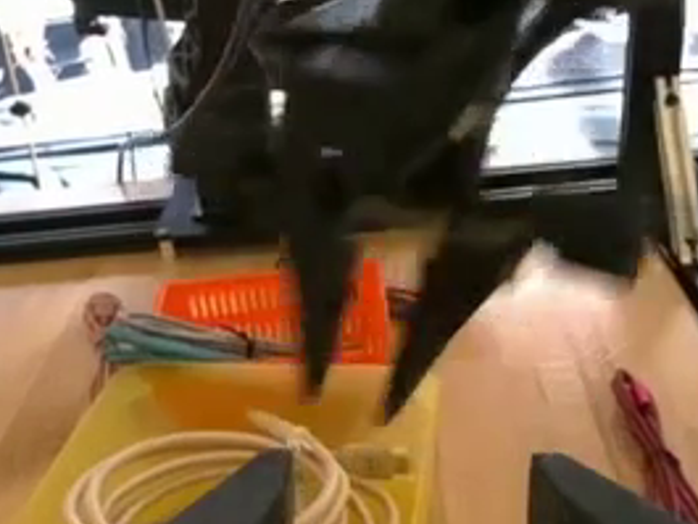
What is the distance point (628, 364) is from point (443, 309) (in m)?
0.28

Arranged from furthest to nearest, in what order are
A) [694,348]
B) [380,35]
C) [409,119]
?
[694,348], [380,35], [409,119]

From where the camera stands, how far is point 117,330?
1.628 ft

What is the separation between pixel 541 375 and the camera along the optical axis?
21.84 inches

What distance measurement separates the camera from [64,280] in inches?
29.52

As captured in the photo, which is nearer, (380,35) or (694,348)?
(380,35)

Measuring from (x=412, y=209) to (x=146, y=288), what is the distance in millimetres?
444

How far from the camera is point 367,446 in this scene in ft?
1.48

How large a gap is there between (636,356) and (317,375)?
0.29m

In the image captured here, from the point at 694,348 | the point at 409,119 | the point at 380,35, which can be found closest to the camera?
the point at 409,119

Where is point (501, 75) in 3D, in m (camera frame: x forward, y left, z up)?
(0.318, -0.055, 0.067)

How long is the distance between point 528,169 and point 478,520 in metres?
0.43

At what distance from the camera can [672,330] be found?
58.9 cm

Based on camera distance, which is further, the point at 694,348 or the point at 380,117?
the point at 694,348

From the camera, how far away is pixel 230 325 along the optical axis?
563mm

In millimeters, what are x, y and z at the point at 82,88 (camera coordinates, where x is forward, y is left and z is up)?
(3270, 1008, 652)

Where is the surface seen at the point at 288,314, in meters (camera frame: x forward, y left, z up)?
(0.560, 0.040, -0.035)

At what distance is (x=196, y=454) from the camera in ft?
1.45

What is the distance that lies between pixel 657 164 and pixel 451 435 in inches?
12.96

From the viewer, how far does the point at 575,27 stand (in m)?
0.31

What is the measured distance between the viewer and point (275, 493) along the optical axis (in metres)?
0.09

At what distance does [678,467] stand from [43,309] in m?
0.51
